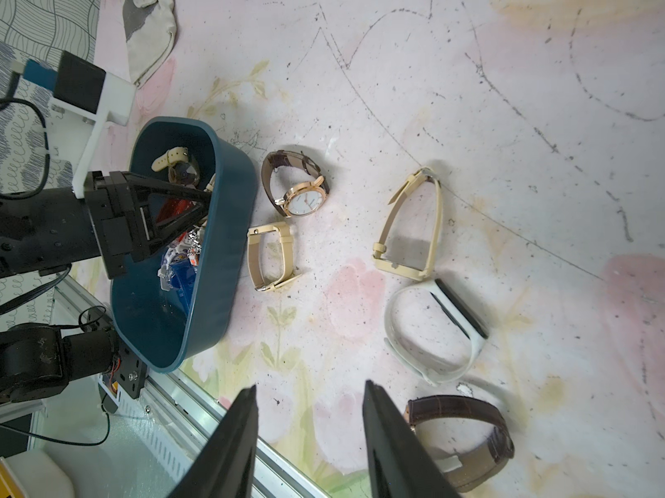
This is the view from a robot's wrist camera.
Operator: Work out which of the spot at pixel (348, 24) and the spot at pixel (518, 308) is closer to the camera.
Robot: Closer: the spot at pixel (518, 308)
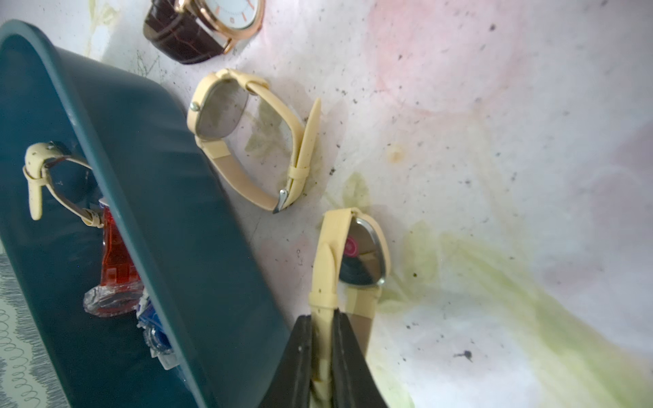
Operator: Work out which of the spot at pixel (60, 152) and the spot at pixel (395, 32) is closer to the camera.
Robot: Closer: the spot at pixel (395, 32)
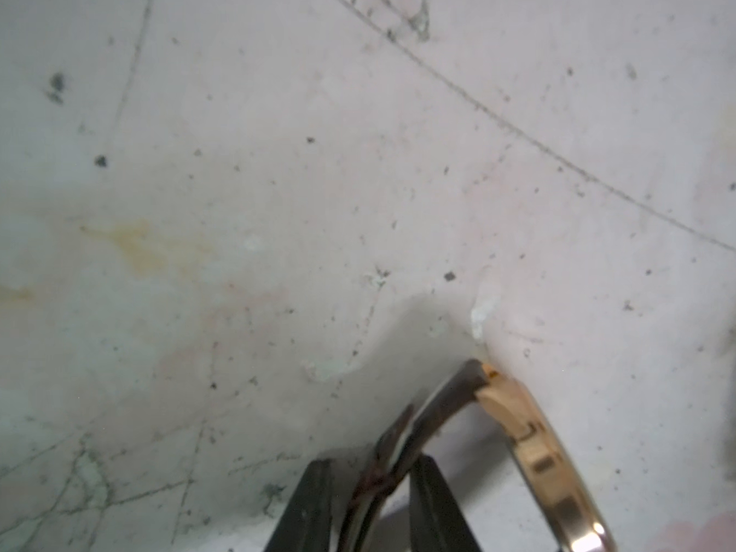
Operator: Work out which of the spot at pixel (604, 495) and the spot at pixel (436, 117) is closer to the camera.
Robot: Closer: the spot at pixel (436, 117)
